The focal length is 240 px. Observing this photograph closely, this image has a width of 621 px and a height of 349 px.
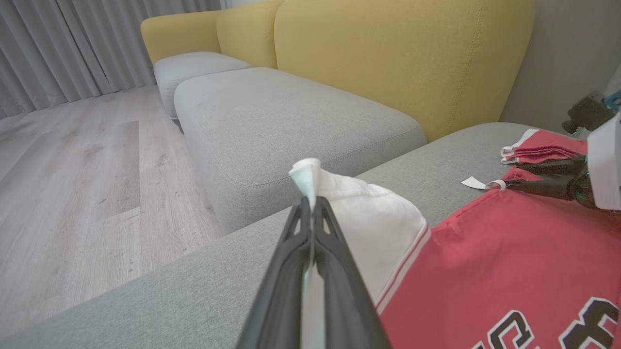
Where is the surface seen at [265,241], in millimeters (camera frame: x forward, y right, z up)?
(289, -55, -68)

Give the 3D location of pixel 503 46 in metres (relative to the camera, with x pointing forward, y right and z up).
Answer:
(0.564, 0.478, 0.344)

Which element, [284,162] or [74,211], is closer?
[284,162]

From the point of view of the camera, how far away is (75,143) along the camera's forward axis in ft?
4.921

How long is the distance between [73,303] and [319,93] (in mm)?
949

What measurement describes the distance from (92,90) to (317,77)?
2.871 meters

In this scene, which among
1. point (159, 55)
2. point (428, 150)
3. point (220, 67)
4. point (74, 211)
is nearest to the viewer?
point (428, 150)

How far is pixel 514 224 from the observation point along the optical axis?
0.255 meters

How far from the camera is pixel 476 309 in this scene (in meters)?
0.190

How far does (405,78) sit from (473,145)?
0.343m

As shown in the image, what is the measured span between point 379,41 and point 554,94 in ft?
1.727

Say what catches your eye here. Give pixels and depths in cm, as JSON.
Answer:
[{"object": "wooden floor", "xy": [73, 184], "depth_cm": 109.4}, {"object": "yellow backrest", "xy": [402, 58], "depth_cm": 68.5}]

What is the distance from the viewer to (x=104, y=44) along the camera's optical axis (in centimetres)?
239.1

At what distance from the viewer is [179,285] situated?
9.70 inches

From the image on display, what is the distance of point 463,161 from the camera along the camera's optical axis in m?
0.394

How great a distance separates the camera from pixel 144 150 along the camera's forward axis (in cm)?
133.9

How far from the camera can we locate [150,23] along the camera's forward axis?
77.61 inches

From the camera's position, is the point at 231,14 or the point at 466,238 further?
the point at 231,14
